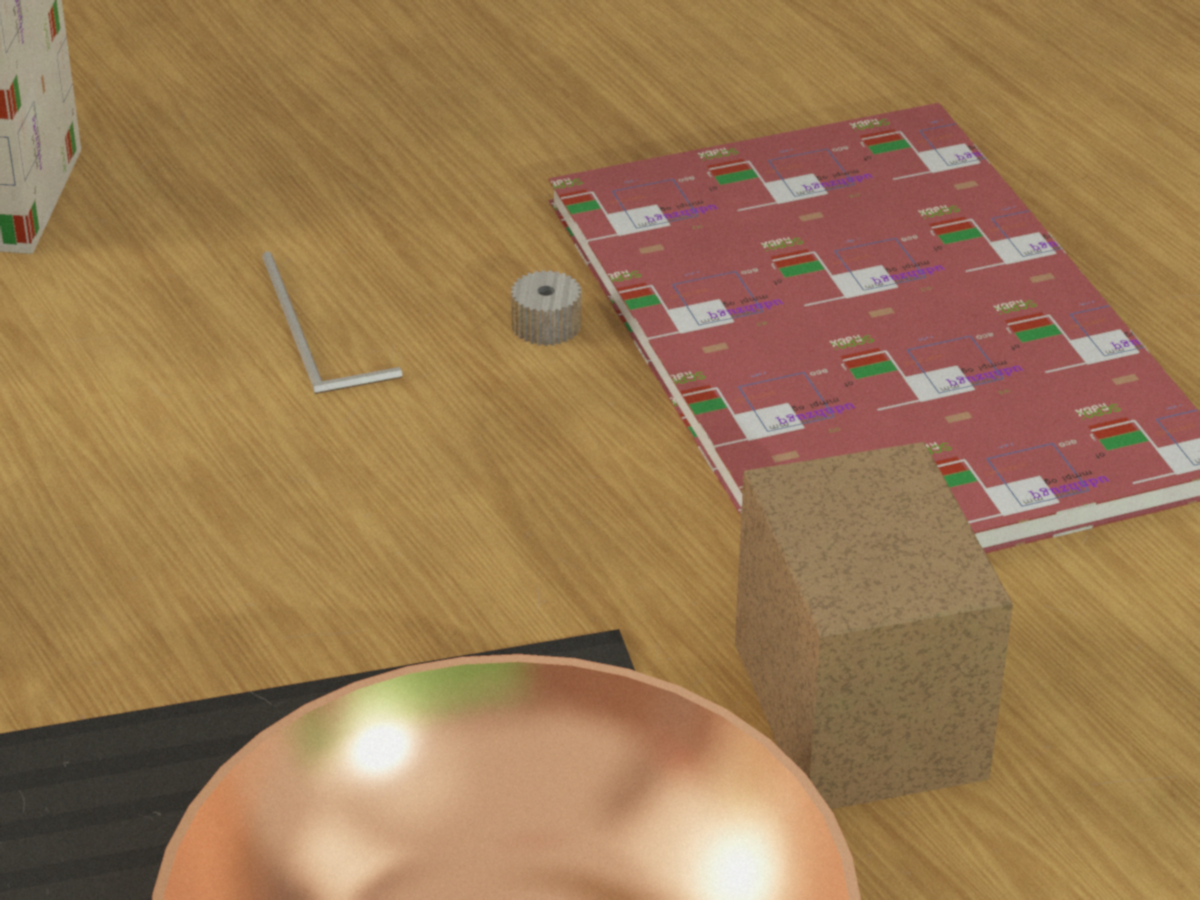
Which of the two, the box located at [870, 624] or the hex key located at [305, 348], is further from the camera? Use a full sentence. In this photo, of the box located at [870, 624] and the hex key located at [305, 348], the more distant one is the hex key.
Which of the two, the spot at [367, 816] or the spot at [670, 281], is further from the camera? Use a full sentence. In this photo, of the spot at [367, 816] and the spot at [670, 281], the more distant one is the spot at [670, 281].
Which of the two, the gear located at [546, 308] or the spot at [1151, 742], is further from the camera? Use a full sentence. In this photo, of the gear located at [546, 308] and the spot at [1151, 742], the more distant one is the gear located at [546, 308].
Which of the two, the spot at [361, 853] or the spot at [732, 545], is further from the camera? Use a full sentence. In this photo, of the spot at [361, 853] and the spot at [732, 545], the more distant one is the spot at [732, 545].
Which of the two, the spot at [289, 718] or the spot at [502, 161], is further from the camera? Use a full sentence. In this photo, of the spot at [289, 718] and the spot at [502, 161], the more distant one is the spot at [502, 161].
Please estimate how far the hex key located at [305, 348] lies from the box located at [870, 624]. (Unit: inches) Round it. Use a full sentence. The distance of the hex key located at [305, 348] from the box located at [870, 624] is about 11 inches.
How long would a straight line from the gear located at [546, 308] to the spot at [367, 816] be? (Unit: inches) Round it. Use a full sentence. The estimated distance from the spot at [367, 816] to the gear located at [546, 308] is 10 inches.
